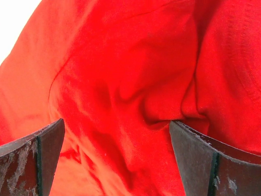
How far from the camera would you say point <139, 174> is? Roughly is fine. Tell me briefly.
Point <139, 174> appears at a camera distance of 17 cm.

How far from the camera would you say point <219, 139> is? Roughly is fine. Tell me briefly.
Point <219, 139> appears at a camera distance of 13 cm.

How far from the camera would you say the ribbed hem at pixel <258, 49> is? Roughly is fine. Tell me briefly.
The ribbed hem at pixel <258, 49> appears at a camera distance of 11 cm.

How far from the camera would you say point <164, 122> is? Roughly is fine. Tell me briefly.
Point <164, 122> appears at a camera distance of 15 cm.

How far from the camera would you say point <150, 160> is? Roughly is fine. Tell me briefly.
Point <150, 160> appears at a camera distance of 16 cm.

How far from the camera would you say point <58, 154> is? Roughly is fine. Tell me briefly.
Point <58, 154> appears at a camera distance of 13 cm.

